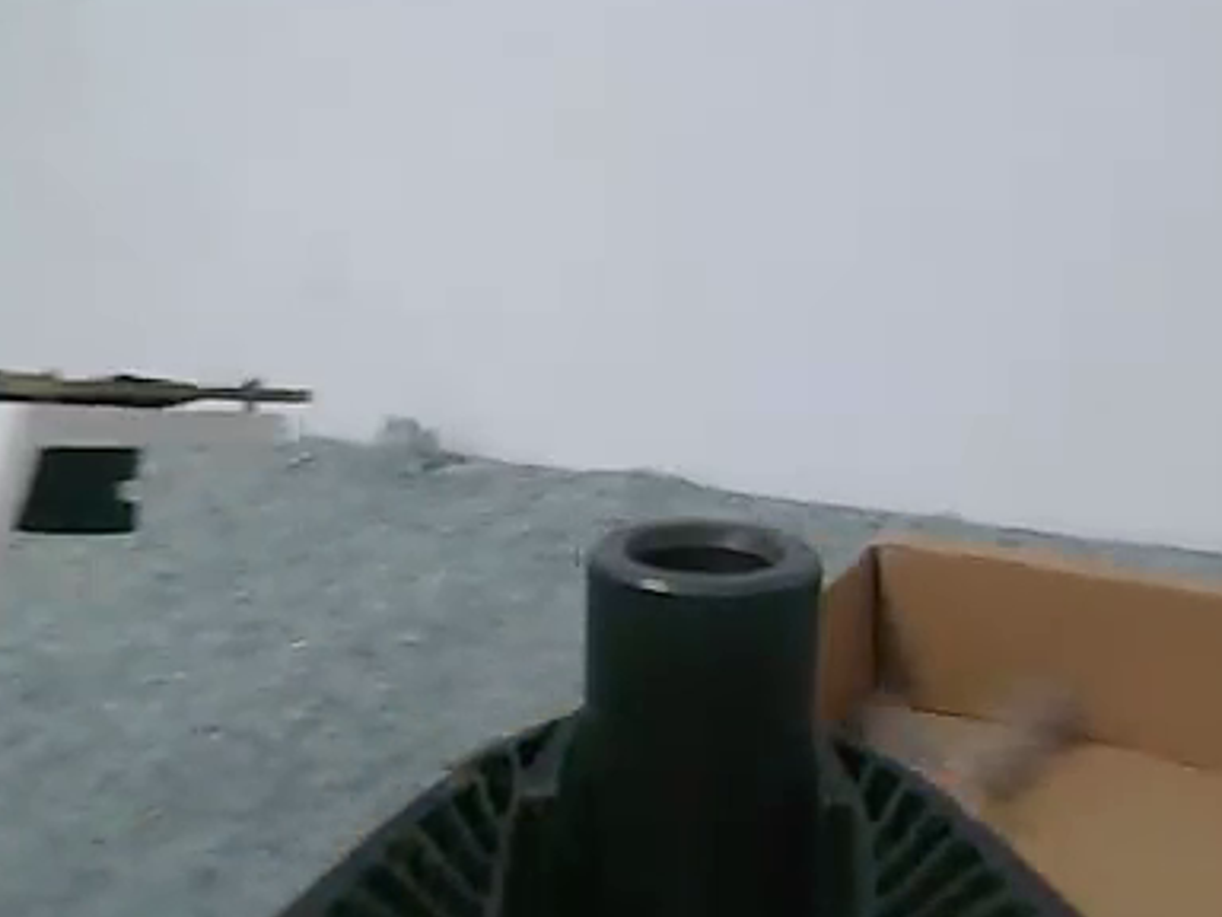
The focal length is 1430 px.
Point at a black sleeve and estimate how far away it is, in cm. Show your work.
Location: (701, 721)
Endpoints: (563, 768), (820, 759)
Size in the image = sqrt((820 - 563)**2 + (768 - 759)**2) = 257 px
Real size ~ 2.1 cm
Distance = focal length * real size / size in the image = 1430 * 2.1 / 257 = 11.7 cm
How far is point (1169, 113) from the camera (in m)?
0.382
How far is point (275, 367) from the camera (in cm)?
56.6
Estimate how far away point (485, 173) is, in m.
0.488
